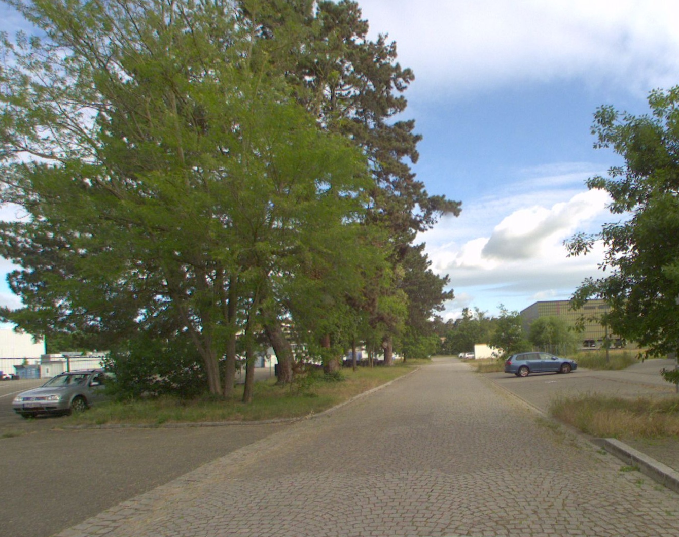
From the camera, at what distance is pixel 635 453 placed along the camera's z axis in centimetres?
565

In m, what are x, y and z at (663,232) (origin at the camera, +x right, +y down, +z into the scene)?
(5.65, -0.69, 7.89)

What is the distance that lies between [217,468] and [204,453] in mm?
1405

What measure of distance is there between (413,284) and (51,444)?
124 feet

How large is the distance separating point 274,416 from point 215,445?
139 inches

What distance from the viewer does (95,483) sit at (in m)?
7.21

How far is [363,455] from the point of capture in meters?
7.38

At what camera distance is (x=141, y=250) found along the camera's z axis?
45.3ft

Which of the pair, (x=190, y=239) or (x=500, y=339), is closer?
(x=190, y=239)

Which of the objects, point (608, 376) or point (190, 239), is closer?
point (190, 239)

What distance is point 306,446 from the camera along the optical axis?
891 cm

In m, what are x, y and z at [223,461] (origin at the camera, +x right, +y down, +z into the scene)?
(-1.86, 3.15, 8.25)

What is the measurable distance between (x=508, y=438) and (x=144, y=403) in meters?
12.1

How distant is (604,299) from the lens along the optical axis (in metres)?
9.73

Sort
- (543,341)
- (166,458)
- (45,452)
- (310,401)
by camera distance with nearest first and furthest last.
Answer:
(166,458), (45,452), (310,401), (543,341)

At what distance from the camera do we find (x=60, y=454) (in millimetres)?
10087

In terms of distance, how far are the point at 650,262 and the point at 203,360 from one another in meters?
12.7

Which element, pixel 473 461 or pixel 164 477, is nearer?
pixel 473 461

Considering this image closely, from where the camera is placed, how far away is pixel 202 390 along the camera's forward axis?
16.9m

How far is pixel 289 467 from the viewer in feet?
23.3

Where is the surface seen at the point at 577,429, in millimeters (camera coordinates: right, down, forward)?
(4694, 3083, 8690)

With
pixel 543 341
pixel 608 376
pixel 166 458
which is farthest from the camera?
pixel 543 341

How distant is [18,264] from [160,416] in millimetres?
10955
